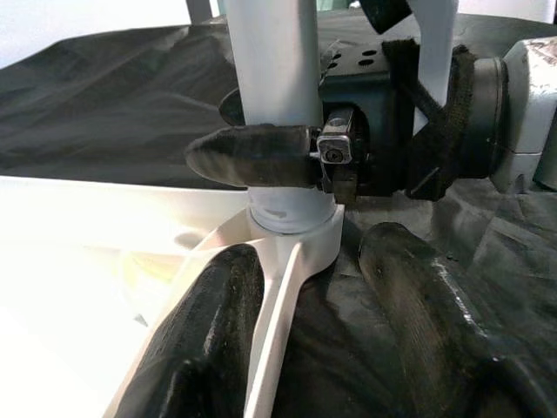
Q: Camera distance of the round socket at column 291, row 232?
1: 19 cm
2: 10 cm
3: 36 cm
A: 1
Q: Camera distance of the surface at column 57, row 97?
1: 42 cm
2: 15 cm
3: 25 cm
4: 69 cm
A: 1
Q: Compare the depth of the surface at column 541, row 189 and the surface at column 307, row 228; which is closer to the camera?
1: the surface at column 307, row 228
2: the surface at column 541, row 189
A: 2
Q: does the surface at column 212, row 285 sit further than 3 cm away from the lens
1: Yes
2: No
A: 1
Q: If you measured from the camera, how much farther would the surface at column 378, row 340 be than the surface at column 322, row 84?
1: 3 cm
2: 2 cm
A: 1
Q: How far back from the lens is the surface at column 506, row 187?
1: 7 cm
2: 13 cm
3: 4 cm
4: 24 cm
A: 2
